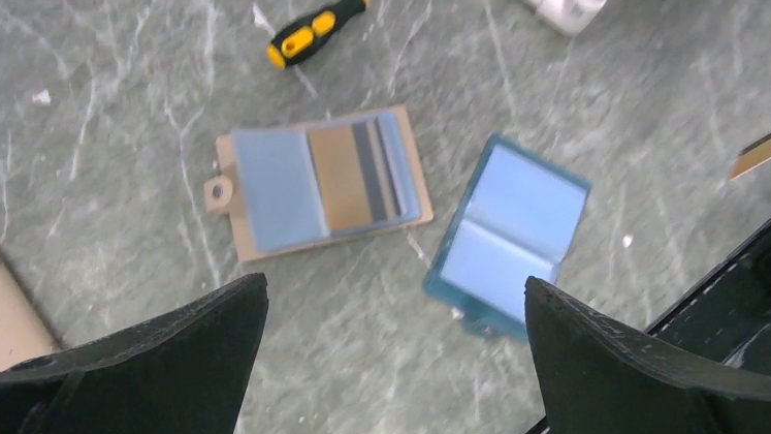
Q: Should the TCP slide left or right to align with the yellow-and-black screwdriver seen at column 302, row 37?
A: Left
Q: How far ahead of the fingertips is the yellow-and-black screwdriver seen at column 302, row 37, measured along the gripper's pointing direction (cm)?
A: 26.6 centimeters
